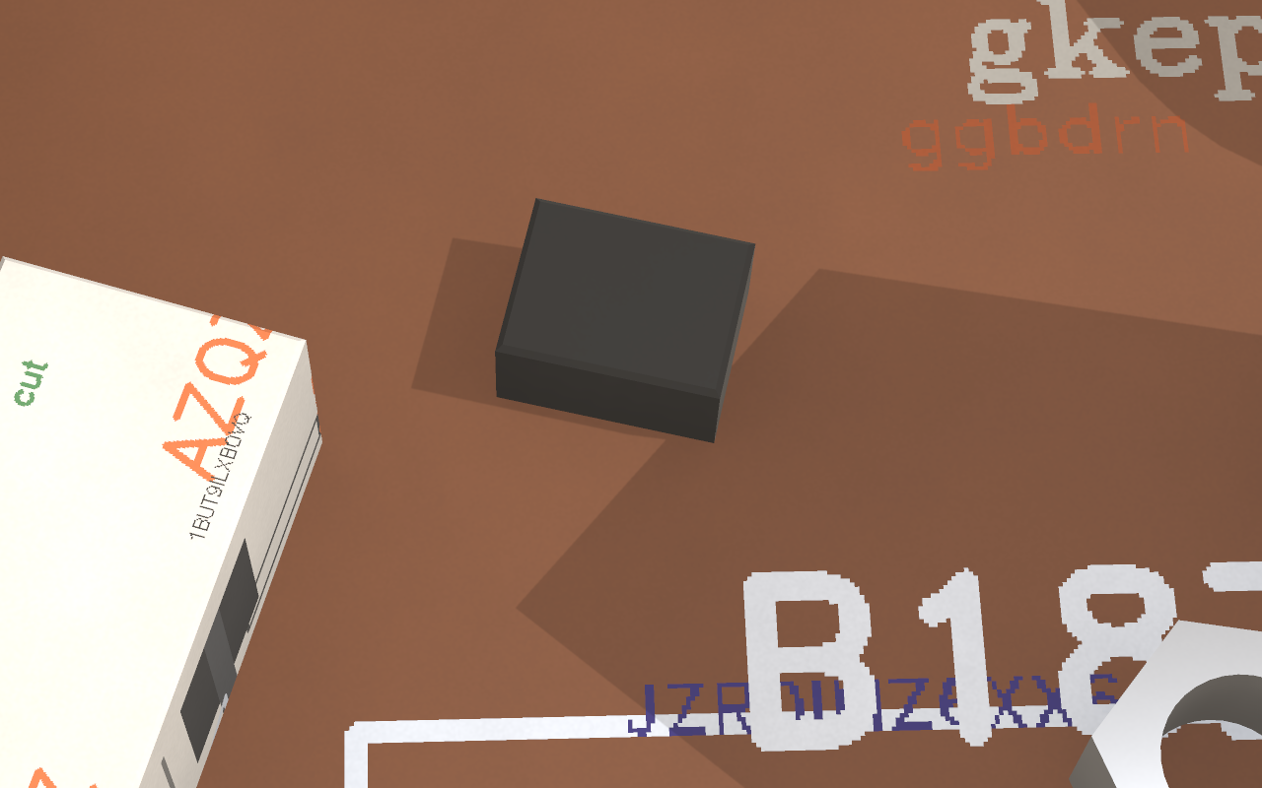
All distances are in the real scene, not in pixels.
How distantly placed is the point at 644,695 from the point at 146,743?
0.080 meters

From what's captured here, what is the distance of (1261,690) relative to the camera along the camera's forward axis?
1.420 feet

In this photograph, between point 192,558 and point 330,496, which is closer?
point 192,558

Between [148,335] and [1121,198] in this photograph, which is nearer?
[148,335]

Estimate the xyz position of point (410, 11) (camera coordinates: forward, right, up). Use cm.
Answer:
(49.4, -3.6, 6.3)

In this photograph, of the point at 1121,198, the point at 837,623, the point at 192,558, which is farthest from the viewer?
the point at 1121,198

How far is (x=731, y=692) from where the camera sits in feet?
1.465

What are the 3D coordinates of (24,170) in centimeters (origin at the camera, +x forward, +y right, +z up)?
(48.0, -9.7, 3.6)

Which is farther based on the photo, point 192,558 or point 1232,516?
point 1232,516

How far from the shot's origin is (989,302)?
475mm

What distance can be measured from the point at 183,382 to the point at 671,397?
2.92 inches

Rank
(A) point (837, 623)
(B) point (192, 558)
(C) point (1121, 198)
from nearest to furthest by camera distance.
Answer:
(B) point (192, 558), (A) point (837, 623), (C) point (1121, 198)

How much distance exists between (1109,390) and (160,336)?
5.81 inches

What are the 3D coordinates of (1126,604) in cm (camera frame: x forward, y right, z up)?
(45.4, 7.5, -3.2)

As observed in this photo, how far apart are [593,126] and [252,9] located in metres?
0.060

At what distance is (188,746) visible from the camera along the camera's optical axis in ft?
1.391

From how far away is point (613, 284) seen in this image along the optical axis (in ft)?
1.488

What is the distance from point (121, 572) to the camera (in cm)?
41.1

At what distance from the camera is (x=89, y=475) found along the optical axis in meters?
0.417

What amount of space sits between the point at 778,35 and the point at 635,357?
0.074 metres

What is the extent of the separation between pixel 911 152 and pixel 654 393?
67 millimetres

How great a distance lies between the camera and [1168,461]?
1.523 feet

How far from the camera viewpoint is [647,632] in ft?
1.477
